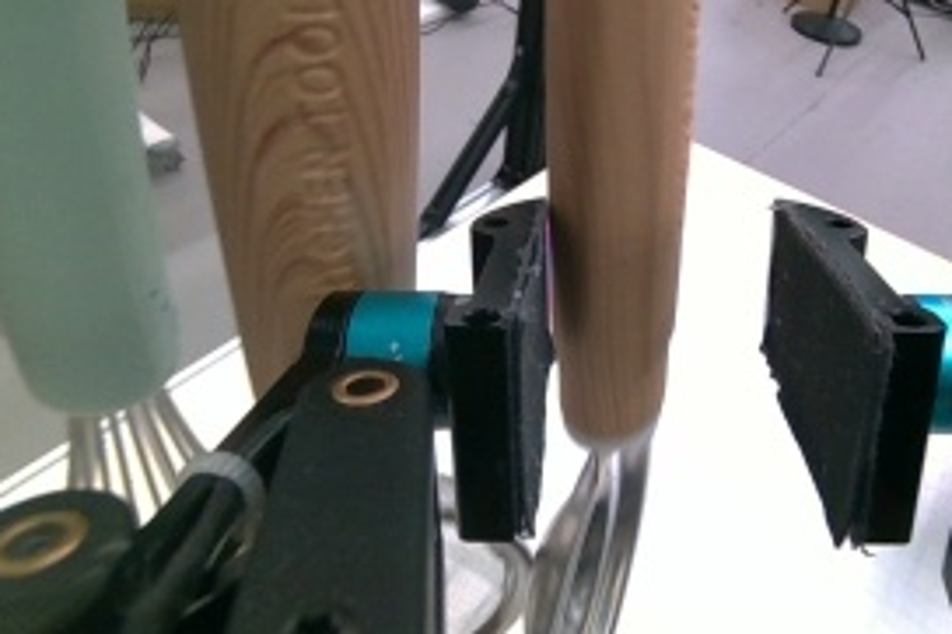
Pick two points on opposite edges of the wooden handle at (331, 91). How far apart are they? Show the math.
Actual span ~ 2.8 cm
Opposite edges: (195, 100), (415, 87)
Span in the image = sqrt((415 - 195)**2 + (100 - 87)**2) = 220 px
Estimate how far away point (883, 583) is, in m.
0.435
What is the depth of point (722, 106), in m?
2.244
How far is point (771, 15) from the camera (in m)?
2.887
